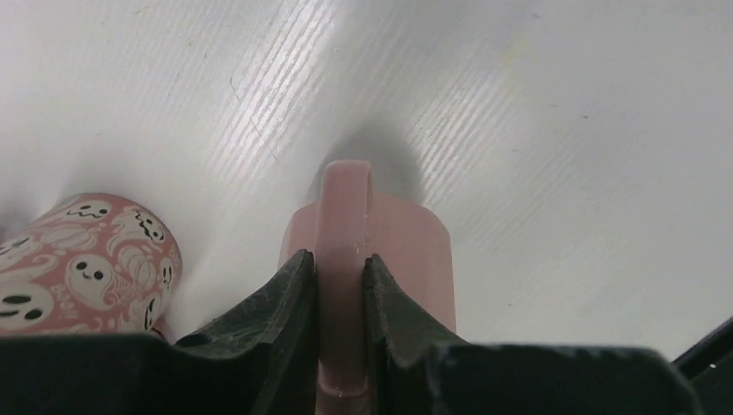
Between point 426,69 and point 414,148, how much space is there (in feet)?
0.139

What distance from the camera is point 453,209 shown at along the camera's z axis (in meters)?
0.256

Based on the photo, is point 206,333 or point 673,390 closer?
point 673,390

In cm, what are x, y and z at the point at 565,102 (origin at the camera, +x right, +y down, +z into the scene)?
(10.6, -5.6, 22.8)

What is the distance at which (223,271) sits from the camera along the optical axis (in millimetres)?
273

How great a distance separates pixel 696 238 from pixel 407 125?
0.197 meters

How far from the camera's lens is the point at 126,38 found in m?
0.211

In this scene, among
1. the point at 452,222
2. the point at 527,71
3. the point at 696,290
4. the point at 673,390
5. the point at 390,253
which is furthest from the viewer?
the point at 696,290

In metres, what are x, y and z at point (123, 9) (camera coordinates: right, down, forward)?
(-0.119, -0.097, 0.205)

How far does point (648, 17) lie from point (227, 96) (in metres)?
0.215

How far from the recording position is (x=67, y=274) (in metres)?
0.187

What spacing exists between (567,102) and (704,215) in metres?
0.119

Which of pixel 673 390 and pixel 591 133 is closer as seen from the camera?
pixel 673 390

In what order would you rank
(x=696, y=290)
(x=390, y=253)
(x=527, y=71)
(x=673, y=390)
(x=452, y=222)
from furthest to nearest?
(x=696, y=290) > (x=452, y=222) > (x=527, y=71) > (x=390, y=253) > (x=673, y=390)

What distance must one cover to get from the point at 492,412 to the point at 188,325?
30.1cm

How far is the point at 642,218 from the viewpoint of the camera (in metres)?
0.260

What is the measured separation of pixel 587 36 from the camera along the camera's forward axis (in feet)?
0.702

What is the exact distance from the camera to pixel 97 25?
0.681 feet

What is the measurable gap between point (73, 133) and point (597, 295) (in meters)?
0.337

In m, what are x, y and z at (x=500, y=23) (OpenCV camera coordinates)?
(0.066, -0.090, 0.211)

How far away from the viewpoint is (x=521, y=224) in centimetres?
26.1

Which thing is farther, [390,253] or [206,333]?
[390,253]

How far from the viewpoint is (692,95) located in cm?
22.8
